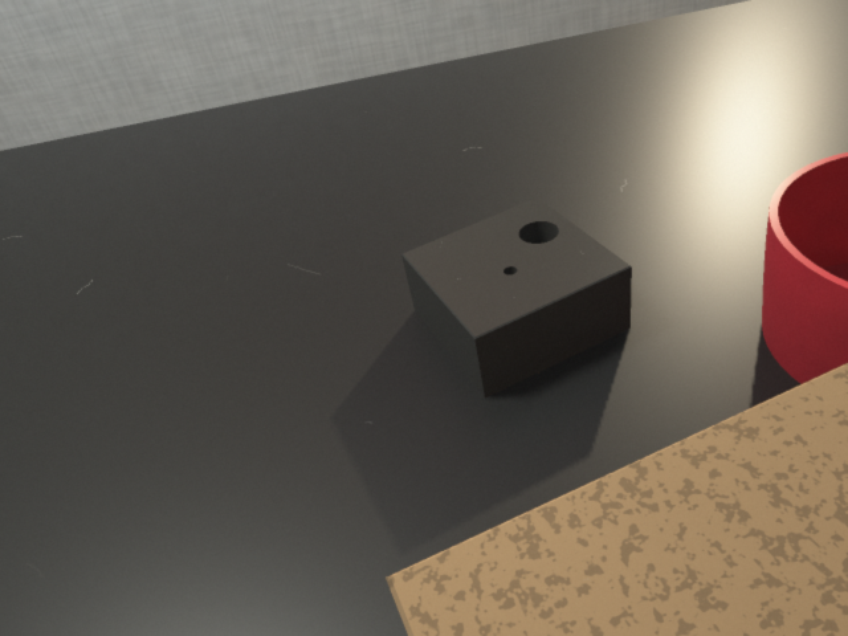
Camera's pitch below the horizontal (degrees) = 39
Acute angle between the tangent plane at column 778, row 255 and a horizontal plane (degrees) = 88
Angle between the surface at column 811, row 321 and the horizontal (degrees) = 86
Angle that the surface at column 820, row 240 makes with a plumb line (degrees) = 6
